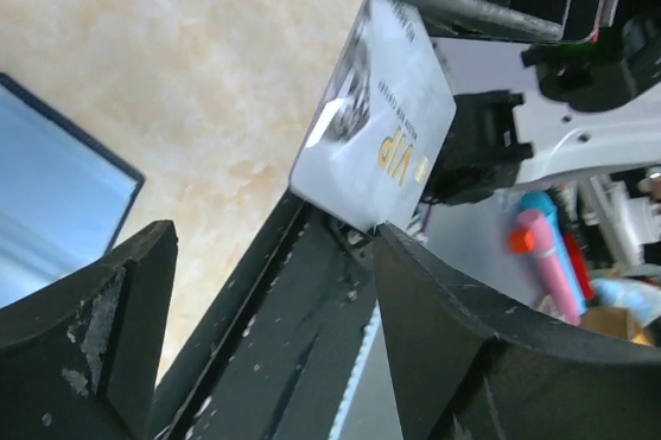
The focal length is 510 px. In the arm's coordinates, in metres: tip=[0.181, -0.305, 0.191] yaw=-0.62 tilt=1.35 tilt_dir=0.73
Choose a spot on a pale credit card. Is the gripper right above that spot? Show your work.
Pale credit card: at (372, 146)
Spot straight below the gripper: (31, 299)
Offset right in the image ≈ -0.003 m
Offset up in the image ≈ 0.015 m
Image right, in the arm's axes = (cos(yaw), sin(yaw)) = (cos(-0.62), sin(-0.62)) = (0.814, -0.581)
Image up, in the arm's axes = (-sin(yaw), cos(yaw)) = (0.581, 0.814)
Move = offset right × image right + offset up × image up = -0.003 × (0.814, -0.581) + 0.015 × (0.581, 0.814) = (0.006, 0.014) m
Goal = tip + move = (0.181, -0.305) + (0.006, 0.014) = (0.187, -0.291) m
Distance to move = √(0.006² + 0.014²) = 0.015 m
Lined up (within 0.02 m)? 0.015 < 0.02, so yes
